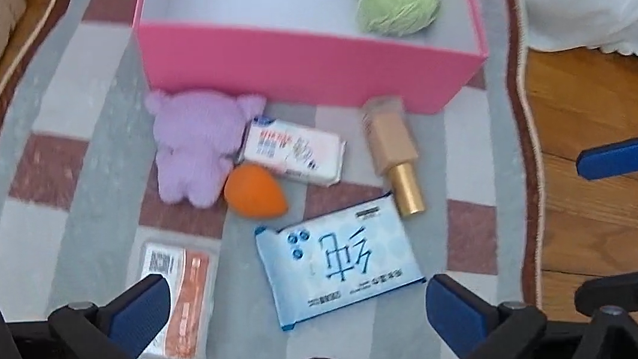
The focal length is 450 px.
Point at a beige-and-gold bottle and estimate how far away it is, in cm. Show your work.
Location: (395, 151)
Edges: (378, 98), (412, 216)
Apparent span = √((412 − 378)² + (216 − 98)²) = 123 px
Real span ≈ 10.8 cm
Distance = focal length × real span ÷ apparent span = 450 × 10.8 ÷ 123 = 39.5 cm
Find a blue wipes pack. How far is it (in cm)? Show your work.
Location: (341, 268)
Edges: (268, 282), (405, 231)
Apparent span = √((405 − 268)² + (282 − 231)²) = 146 px
Real span ≈ 12.0 cm
Distance = focal length × real span ÷ apparent span = 450 × 12.0 ÷ 146 = 37.0 cm
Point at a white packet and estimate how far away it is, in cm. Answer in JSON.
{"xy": [296, 150], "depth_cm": 37.3}
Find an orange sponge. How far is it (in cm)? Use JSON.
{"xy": [255, 192], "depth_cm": 34.4}
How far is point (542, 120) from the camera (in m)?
0.464
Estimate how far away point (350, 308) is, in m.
0.350
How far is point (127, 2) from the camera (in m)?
0.437
